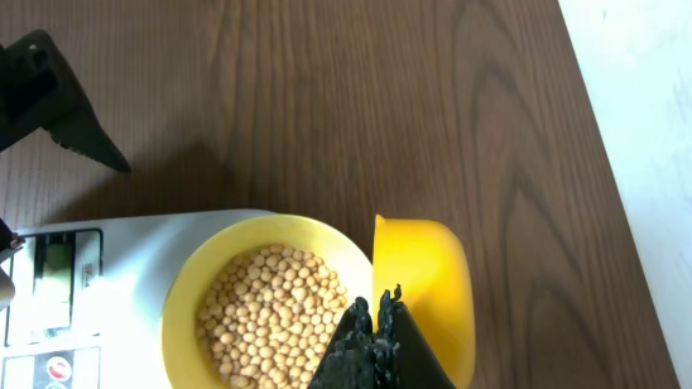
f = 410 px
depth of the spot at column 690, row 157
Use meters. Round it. 0.31 meters
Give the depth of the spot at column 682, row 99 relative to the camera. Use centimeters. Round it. 31 centimeters
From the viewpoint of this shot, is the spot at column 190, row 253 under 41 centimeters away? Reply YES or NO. YES
